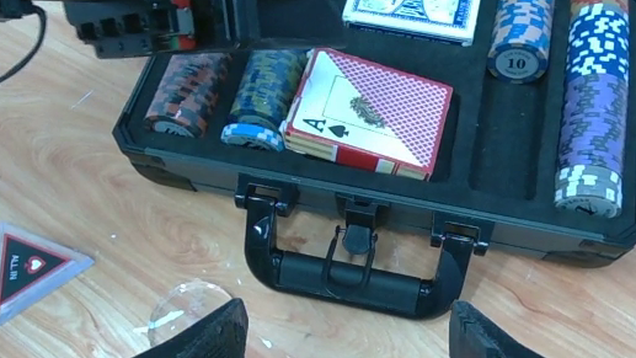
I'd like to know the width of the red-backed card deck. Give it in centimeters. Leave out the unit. 9.3
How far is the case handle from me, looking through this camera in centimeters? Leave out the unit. 32.6
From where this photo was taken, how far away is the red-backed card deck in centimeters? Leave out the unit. 32.2
